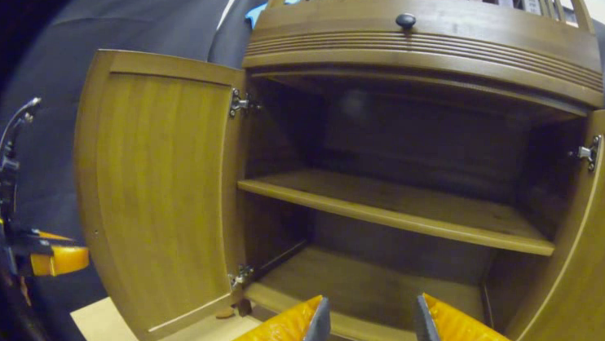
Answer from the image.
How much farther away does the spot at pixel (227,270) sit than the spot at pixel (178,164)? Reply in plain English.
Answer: Just about 11.5 centimetres.
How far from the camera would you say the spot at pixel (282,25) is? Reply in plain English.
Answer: It's 38.4 centimetres away.
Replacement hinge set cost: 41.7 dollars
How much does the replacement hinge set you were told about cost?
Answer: The replacement hinge set costs 41.7 dollars.
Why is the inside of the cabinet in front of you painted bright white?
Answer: It isn't white; the inside of the cabinet is dark brown.
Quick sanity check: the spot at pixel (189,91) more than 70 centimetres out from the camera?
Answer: No
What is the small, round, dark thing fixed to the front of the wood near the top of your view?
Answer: A drawer knob
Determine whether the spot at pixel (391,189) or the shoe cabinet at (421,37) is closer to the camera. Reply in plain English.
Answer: Pretty sure it's the shoe cabinet at (421,37).
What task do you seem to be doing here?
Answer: Opening or closing cabinet doors
